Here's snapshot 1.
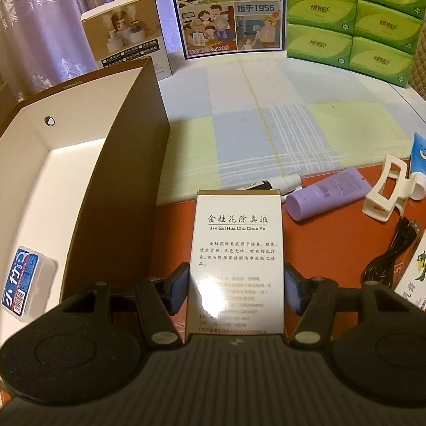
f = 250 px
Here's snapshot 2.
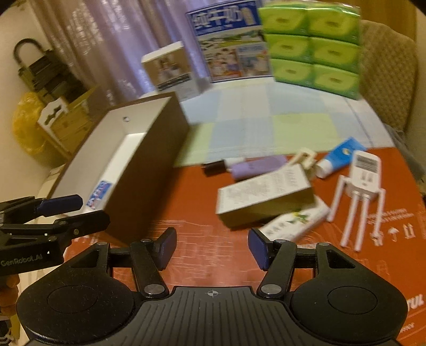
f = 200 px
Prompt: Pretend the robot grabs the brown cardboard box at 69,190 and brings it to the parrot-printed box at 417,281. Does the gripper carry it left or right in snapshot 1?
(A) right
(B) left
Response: A

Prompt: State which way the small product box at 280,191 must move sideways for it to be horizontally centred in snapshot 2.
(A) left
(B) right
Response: A

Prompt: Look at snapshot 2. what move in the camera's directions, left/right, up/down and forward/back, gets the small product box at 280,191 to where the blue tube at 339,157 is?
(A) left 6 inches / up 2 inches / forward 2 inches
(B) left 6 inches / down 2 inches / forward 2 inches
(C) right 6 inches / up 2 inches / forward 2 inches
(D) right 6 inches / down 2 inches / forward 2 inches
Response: C

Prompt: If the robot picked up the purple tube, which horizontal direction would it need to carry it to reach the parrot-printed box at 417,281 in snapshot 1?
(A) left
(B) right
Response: B

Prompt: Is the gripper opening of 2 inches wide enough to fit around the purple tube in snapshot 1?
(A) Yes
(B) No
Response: A

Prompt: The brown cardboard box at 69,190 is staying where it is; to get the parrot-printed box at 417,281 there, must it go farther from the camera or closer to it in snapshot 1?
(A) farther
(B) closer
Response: A

